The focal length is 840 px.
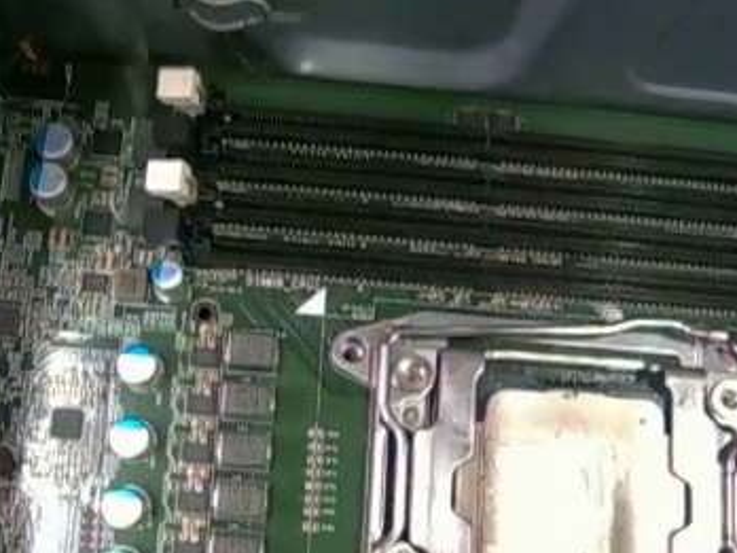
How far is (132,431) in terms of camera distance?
0.165 meters

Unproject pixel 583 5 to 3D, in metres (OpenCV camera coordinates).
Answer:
(0.042, -0.053, 0.175)

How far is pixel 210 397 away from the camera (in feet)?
0.580

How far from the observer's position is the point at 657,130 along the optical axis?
207mm

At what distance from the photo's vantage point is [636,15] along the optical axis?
177 mm

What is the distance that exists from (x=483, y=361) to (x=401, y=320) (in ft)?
0.066

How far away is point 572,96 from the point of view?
0.674 feet

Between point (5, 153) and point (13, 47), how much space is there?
0.076ft

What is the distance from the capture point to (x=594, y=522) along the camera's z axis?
0.173 m

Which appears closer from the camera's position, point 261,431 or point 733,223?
point 261,431

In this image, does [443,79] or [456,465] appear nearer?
[456,465]

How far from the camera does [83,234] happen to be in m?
0.183

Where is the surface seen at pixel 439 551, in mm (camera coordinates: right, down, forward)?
(15, 57, 169)

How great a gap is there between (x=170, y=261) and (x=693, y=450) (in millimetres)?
119

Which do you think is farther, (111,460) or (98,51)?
(98,51)

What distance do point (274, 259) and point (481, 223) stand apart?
4.7 centimetres

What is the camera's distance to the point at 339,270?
7.37 inches

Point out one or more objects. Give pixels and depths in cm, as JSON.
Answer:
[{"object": "cpu", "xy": [574, 494], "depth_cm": 17.4}, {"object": "socket", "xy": [386, 482], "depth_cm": 17.4}, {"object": "board", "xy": [276, 418], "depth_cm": 17.8}, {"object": "small white triangle", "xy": [310, 301], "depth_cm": 18.6}]
